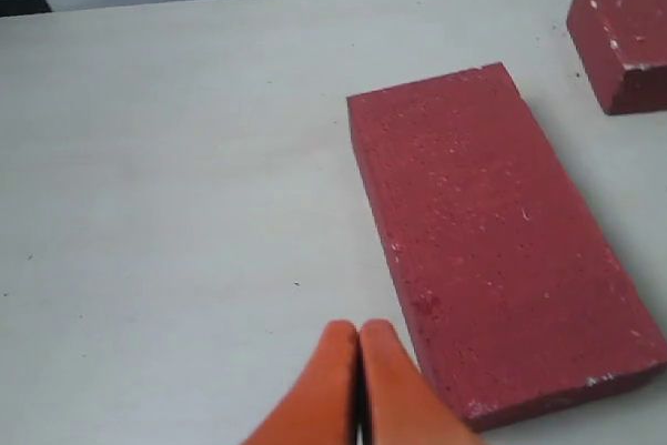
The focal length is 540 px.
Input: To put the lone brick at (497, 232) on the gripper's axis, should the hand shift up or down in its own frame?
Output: down
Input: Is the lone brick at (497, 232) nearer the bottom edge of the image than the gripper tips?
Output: no
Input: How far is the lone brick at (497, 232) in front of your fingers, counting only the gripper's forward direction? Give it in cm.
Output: 20.1 cm
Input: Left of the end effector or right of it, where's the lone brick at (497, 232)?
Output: right
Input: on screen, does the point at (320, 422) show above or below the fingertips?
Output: below
